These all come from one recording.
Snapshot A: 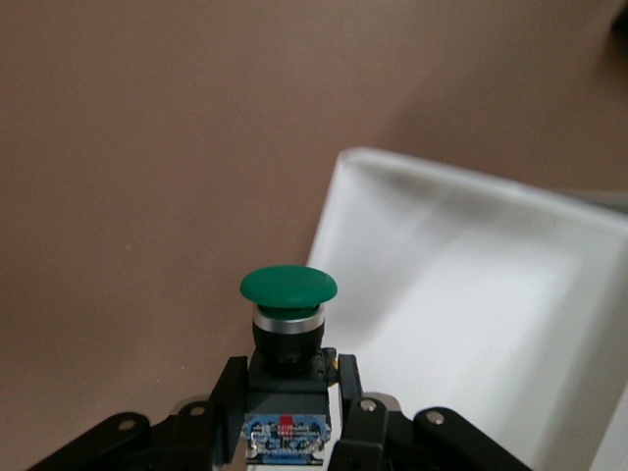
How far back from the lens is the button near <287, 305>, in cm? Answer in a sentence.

The z-distance from the camera to the button near <287, 305> is 13.9 centimetres.

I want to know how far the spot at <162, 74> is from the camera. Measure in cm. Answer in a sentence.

From where the picture was taken, the spot at <162, 74> is about 27.7 centimetres away.

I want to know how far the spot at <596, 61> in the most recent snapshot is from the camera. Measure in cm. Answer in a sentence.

In camera coordinates, the spot at <596, 61> in the most recent snapshot has a depth of 27.9 centimetres.

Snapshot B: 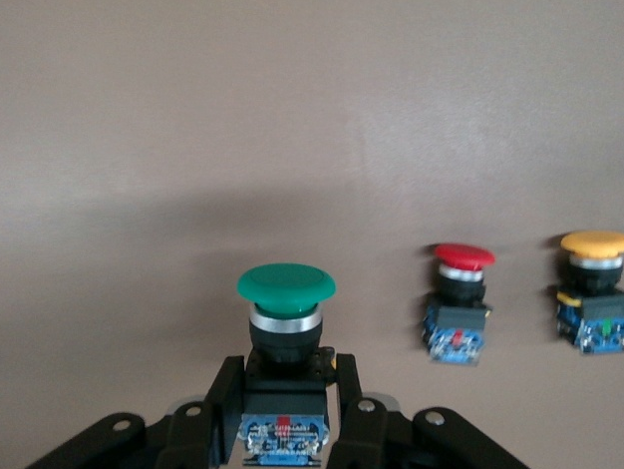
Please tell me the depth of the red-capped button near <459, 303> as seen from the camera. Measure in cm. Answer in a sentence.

Along the camera's viewing axis, the red-capped button near <459, 303> is 25.4 centimetres out.

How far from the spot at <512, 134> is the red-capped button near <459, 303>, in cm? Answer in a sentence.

Going straight from the red-capped button near <459, 303> to the spot at <512, 134> covers 12.1 centimetres.

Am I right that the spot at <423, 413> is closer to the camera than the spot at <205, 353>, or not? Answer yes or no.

Yes

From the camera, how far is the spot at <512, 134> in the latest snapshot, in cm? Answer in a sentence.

Seen from the camera, the spot at <512, 134> in the latest snapshot lies at a depth of 26.0 centimetres.

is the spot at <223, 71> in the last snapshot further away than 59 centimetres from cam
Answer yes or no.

No

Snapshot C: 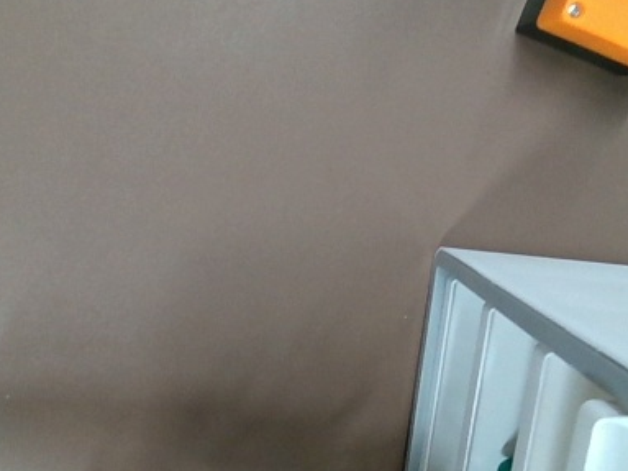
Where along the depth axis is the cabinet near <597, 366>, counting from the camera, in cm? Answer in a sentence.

The cabinet near <597, 366> has a depth from the camera of 21.7 centimetres.

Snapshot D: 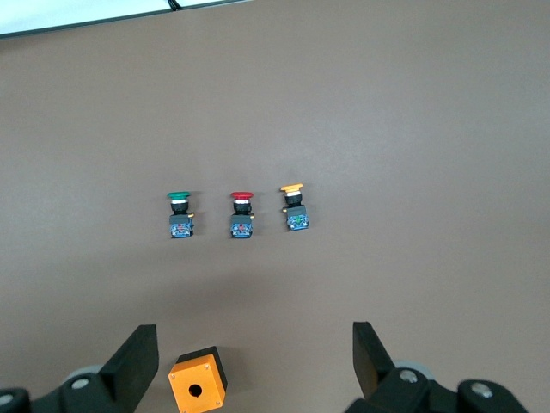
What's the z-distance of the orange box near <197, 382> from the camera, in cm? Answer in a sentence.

The distance between the lens and the orange box near <197, 382> is 53.9 centimetres.

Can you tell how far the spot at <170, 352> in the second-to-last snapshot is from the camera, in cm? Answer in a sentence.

The picture puts the spot at <170, 352> in the second-to-last snapshot at a depth of 41.0 centimetres.

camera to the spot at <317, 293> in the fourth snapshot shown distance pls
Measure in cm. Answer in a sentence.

The camera's distance to the spot at <317, 293> in the fourth snapshot shown comes out to 59.7 centimetres.

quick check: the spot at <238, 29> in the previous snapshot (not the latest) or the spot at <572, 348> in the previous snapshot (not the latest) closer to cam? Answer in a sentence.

Of the two, the spot at <238, 29> in the previous snapshot (not the latest) and the spot at <572, 348> in the previous snapshot (not the latest), the one nearest the camera is the spot at <572, 348> in the previous snapshot (not the latest).

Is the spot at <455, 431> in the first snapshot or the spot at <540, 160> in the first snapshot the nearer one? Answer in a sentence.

Comparing the spot at <455, 431> in the first snapshot with the spot at <540, 160> in the first snapshot, the nearer to the camera is the spot at <455, 431> in the first snapshot.

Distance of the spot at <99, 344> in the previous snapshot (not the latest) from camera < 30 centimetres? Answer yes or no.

No

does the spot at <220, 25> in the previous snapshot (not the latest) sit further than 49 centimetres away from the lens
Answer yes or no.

No

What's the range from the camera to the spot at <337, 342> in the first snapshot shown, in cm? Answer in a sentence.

The z-distance from the camera to the spot at <337, 342> in the first snapshot shown is 29.1 centimetres.

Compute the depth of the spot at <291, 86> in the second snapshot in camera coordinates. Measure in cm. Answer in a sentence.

Seen from the camera, the spot at <291, 86> in the second snapshot lies at a depth of 26.2 centimetres.

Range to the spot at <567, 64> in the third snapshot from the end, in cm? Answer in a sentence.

The camera's distance to the spot at <567, 64> in the third snapshot from the end comes out to 25.2 centimetres.

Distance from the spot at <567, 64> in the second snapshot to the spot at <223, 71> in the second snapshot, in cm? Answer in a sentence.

Going straight from the spot at <223, 71> in the second snapshot to the spot at <567, 64> in the second snapshot covers 23.0 centimetres.

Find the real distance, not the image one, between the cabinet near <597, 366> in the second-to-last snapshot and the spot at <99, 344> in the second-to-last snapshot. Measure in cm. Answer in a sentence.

Measured in 3D, the distance from the cabinet near <597, 366> in the second-to-last snapshot to the spot at <99, 344> in the second-to-last snapshot is 30.4 centimetres.

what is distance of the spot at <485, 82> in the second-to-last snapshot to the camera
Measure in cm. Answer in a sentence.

Seen from the camera, the spot at <485, 82> in the second-to-last snapshot lies at a depth of 39.0 centimetres.

